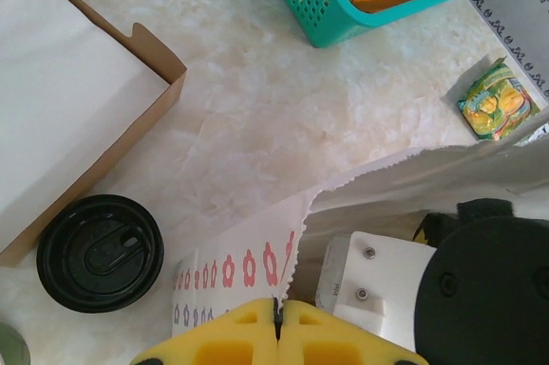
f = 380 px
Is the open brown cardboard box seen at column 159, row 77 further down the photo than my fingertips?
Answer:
no
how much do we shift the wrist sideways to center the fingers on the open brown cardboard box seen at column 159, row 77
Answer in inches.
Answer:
4.5 in left
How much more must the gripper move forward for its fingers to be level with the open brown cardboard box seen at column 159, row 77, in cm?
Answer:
29.2 cm
